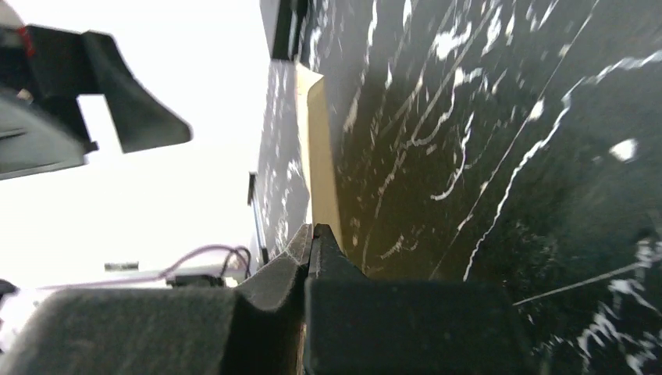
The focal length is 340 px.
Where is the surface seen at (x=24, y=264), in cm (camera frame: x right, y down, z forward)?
(-68.8, 16.4, 75.0)

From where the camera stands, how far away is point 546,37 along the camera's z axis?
0.098m

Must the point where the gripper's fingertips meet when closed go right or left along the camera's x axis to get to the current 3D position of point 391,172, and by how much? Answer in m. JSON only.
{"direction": "right", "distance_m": 0.040}

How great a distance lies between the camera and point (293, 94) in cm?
40.1

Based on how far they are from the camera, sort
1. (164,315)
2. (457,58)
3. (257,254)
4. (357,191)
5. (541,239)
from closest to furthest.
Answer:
(164,315)
(541,239)
(457,58)
(357,191)
(257,254)

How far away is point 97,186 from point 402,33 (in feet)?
2.371

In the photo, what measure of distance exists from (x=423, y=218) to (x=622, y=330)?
83 mm

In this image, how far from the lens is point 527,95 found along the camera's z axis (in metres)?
0.103

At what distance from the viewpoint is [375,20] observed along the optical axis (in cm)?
20.0

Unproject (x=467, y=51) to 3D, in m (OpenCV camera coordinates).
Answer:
(0.052, -0.053, 0.128)

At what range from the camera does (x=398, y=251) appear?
0.574 feet

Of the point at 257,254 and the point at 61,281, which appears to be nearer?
the point at 257,254

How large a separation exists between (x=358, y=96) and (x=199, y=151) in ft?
1.805

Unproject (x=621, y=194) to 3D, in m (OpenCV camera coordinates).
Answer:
(0.069, 0.001, 0.079)

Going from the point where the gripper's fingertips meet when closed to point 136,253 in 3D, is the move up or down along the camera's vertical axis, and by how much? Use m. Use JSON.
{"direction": "down", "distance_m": 0.134}

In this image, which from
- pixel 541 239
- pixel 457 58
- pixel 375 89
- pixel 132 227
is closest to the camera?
pixel 541 239

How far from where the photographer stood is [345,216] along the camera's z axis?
0.243 m

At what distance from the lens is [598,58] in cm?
8.5

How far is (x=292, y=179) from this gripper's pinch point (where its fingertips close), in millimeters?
257

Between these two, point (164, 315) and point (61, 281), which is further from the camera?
point (61, 281)

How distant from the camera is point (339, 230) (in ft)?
0.804

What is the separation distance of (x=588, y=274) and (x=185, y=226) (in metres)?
0.828

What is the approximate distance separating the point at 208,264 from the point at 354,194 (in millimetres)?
734

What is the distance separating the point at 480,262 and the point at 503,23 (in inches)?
3.23

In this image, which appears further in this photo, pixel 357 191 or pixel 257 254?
pixel 257 254

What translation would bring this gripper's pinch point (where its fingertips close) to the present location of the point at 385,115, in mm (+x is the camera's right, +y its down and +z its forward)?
(38, -60, 40)

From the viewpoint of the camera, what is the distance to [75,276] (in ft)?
2.651
